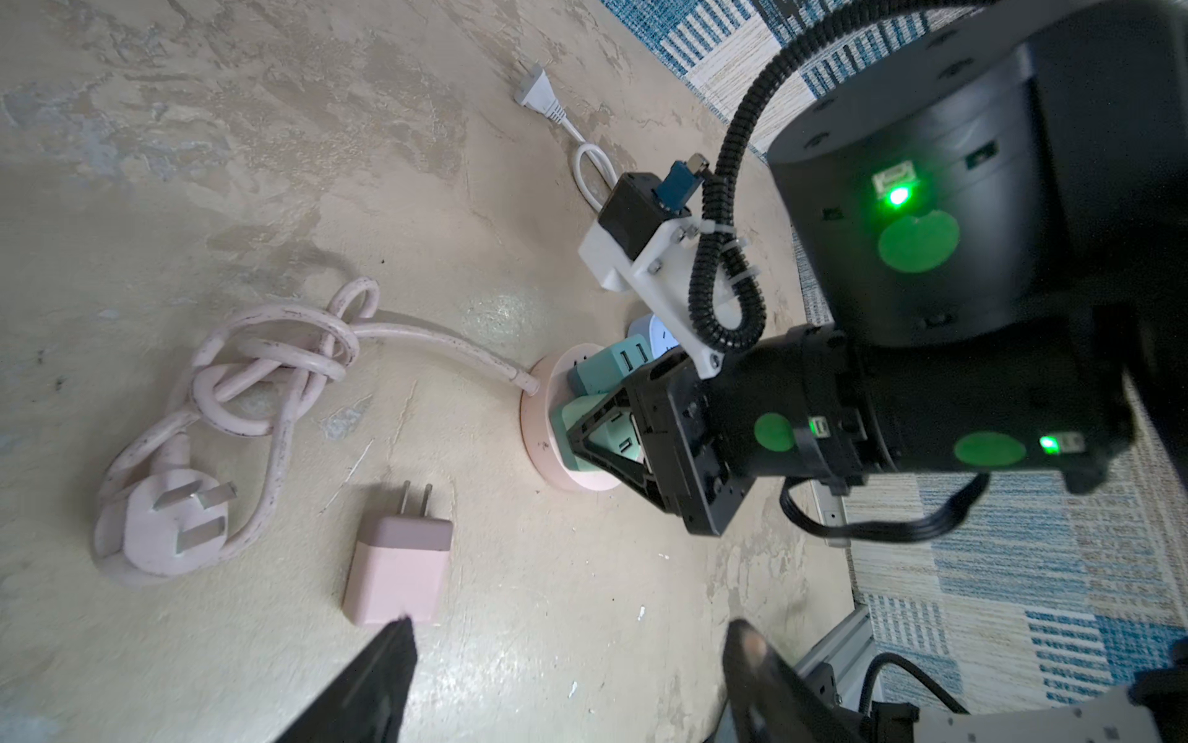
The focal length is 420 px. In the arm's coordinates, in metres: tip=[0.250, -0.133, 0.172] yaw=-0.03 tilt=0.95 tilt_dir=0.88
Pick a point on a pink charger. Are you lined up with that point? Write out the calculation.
Pink charger: pixel (402, 548)
Spot straight below the gripper: (369, 529)
Offset right in the picture: about 0.014 m
Offset up in the picture: about -0.009 m
Picture right, in the arm's axes = (cos(yaw), sin(yaw)) = (cos(-0.03), sin(-0.03)) = (1.000, -0.030)
Picture up, in the arm's axes = (-sin(yaw), cos(yaw)) = (0.030, 1.000)
Move = offset right * picture right + offset up * picture up = 0.014 * (1.000, -0.030) + (-0.009) * (0.030, 1.000) = (0.014, -0.009) m
Goal = tip + move = (0.250, -0.133) + (0.014, -0.009) = (0.264, -0.142) m
Length of the move = sqrt(0.014^2 + (-0.009)^2) = 0.017 m
Lined up (within 0.02 m)? 0.017 < 0.02, so yes
